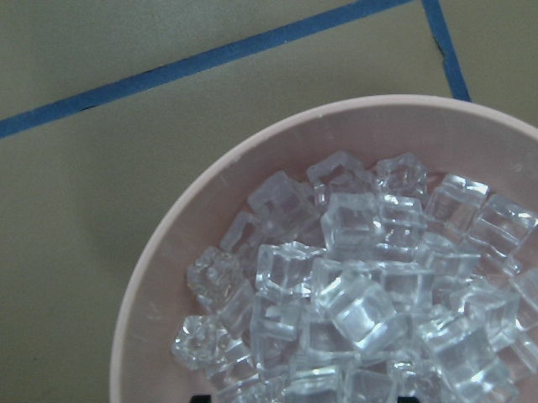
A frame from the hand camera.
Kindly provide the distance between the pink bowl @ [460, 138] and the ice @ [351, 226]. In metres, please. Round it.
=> roughly 0.06 meters
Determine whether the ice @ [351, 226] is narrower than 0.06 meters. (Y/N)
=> Y
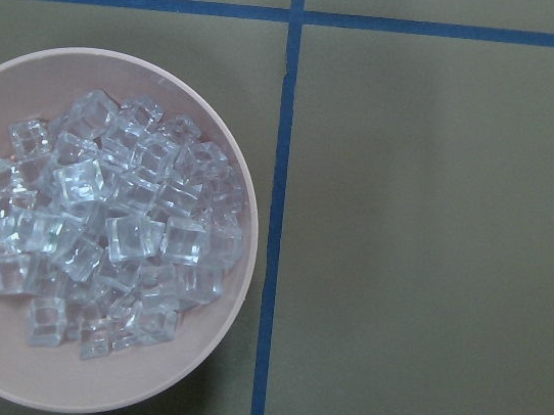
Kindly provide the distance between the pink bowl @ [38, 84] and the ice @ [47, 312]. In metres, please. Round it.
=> roughly 0.15 meters
